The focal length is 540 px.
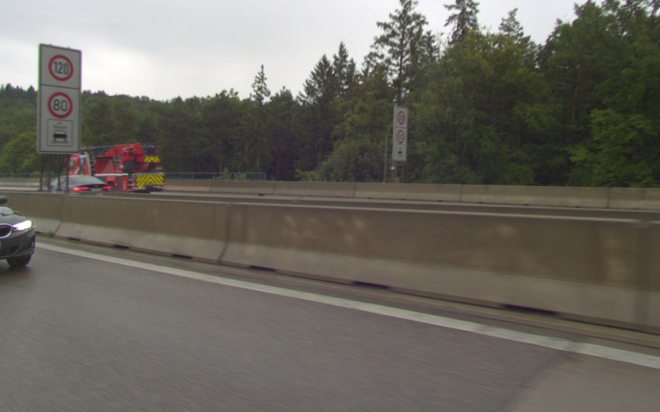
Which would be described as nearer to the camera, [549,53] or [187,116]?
[549,53]

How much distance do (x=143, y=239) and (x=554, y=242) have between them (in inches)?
298

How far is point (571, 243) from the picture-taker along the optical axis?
5772 millimetres

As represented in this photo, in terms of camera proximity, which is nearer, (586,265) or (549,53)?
(586,265)

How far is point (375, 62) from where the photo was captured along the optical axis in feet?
193

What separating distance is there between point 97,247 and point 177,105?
6464 cm

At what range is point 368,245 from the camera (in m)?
7.27

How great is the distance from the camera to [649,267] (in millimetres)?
5370

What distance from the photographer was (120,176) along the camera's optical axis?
33837 millimetres

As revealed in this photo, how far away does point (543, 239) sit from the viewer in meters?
5.90

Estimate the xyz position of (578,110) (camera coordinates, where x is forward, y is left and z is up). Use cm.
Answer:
(6280, -2823, 1064)

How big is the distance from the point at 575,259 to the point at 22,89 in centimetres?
1398

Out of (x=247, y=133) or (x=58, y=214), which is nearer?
(x=58, y=214)

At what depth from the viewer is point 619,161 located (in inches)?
1944

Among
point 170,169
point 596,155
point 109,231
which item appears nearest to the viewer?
point 109,231

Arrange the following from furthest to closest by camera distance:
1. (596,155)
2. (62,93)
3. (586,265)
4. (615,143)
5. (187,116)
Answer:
1. (187,116)
2. (596,155)
3. (615,143)
4. (62,93)
5. (586,265)

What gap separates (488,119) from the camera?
58.7 meters

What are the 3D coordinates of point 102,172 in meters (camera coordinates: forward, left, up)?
(32.86, 14.17, 1.99)

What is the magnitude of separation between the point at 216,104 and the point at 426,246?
217ft

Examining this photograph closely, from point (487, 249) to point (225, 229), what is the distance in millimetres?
4550

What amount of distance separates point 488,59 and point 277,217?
180ft

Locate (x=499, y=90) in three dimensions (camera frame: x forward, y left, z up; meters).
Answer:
(58.50, -18.13, 12.07)

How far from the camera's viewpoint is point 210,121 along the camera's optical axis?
2704 inches
